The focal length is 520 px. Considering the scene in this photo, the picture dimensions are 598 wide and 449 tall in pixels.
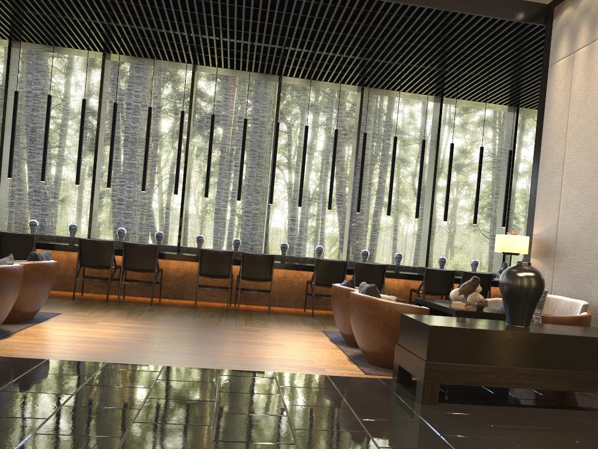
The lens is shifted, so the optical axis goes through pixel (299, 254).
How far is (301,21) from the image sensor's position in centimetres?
738

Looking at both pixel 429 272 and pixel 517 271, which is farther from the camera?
pixel 429 272

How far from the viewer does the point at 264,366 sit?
4.06 meters

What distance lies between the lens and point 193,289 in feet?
25.7

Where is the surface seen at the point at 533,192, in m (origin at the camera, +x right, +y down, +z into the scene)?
(2.86, -0.77, 6.31)

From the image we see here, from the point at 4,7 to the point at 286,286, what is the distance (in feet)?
18.7

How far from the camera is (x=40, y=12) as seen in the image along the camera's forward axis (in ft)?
24.1

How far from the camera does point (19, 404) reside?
106 inches

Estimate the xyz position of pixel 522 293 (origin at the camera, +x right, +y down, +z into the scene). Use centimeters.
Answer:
(158, 27, 365)

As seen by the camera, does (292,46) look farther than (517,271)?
Yes

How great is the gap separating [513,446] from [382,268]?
476 centimetres

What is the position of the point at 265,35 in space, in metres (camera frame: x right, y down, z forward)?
(-0.52, -3.39, 7.99)

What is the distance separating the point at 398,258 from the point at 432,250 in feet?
2.15

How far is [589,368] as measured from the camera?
3529 millimetres

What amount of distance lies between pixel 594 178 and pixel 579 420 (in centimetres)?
294

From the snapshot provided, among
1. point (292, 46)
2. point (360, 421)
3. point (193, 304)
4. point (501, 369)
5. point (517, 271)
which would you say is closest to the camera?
point (360, 421)

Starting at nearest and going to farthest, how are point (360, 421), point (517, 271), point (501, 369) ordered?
point (360, 421)
point (501, 369)
point (517, 271)

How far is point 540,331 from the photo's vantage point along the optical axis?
11.7 ft

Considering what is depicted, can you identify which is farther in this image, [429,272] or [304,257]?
[304,257]

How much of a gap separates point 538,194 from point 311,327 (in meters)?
3.16

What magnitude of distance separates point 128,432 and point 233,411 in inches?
24.8

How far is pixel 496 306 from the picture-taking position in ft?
19.2

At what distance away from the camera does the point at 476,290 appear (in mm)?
4943
